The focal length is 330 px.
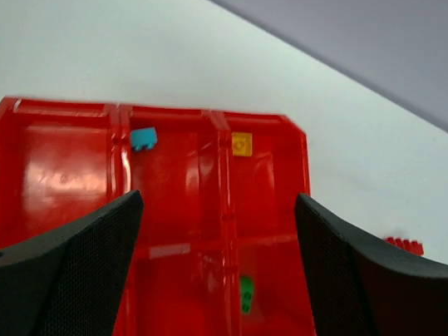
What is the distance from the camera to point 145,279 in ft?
1.394

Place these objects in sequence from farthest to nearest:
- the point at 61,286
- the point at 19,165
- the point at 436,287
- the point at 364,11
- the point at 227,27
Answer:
1. the point at 227,27
2. the point at 364,11
3. the point at 19,165
4. the point at 61,286
5. the point at 436,287

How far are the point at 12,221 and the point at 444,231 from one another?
0.732 metres

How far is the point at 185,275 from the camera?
443mm

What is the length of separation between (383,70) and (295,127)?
21.8 centimetres

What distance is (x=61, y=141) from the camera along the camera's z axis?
399 mm

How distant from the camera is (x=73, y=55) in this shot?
1.352 feet

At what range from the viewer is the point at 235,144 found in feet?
1.502

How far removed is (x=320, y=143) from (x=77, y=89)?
0.377 metres

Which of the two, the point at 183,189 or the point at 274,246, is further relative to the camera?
the point at 274,246

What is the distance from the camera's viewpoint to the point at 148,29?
449mm

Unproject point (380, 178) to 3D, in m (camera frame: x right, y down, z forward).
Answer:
(0.288, 0.020, 0.589)

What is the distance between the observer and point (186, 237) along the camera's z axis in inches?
17.52

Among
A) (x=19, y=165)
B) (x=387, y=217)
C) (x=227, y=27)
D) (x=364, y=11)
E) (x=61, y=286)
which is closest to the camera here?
(x=61, y=286)

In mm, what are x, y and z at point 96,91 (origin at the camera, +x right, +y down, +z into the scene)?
(-166, -99, 420)

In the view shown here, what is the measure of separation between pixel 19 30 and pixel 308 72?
421mm

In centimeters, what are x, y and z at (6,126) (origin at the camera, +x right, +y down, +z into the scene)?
(-22.4, -4.3, 33.6)

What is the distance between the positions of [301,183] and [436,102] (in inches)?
13.90

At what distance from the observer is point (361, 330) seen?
0.254ft

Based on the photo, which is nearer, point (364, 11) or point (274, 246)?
point (364, 11)

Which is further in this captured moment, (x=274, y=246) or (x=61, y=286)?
(x=274, y=246)

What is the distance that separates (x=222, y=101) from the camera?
48.3cm

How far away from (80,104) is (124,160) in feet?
0.307
